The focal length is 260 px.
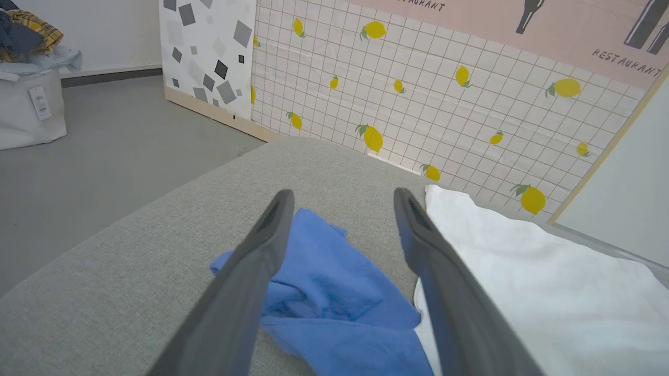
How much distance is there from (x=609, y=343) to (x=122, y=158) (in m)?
1.346

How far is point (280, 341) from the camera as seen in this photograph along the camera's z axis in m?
0.188

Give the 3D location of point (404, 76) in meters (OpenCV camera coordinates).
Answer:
(0.246, -0.346, 0.874)

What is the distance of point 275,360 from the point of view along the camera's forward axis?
185 mm

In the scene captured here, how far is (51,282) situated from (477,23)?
3.291 feet

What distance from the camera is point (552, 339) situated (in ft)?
0.744

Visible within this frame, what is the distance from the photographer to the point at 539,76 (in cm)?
72.9

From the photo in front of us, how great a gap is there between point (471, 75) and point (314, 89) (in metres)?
0.558

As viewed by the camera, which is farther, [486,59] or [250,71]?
[250,71]

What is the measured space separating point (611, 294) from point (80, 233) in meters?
1.116

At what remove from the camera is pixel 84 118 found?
1.161 m

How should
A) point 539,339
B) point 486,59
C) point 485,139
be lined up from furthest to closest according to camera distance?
point 485,139, point 486,59, point 539,339

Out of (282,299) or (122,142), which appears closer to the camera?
(282,299)

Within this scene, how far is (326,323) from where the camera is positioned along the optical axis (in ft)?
0.594

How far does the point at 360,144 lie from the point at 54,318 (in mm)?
956

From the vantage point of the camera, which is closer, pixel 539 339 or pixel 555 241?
pixel 539 339

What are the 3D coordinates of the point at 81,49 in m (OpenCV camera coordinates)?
(-1.352, -0.691, 1.316)

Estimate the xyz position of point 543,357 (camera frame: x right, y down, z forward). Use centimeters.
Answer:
(18.4, 15.8, 21.1)

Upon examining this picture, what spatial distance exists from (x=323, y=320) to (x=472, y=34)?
34.87 inches

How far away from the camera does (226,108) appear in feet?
4.139

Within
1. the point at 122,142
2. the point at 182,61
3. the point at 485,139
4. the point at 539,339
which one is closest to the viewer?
the point at 539,339

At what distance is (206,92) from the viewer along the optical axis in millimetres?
1268

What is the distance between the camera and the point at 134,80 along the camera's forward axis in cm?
164.1
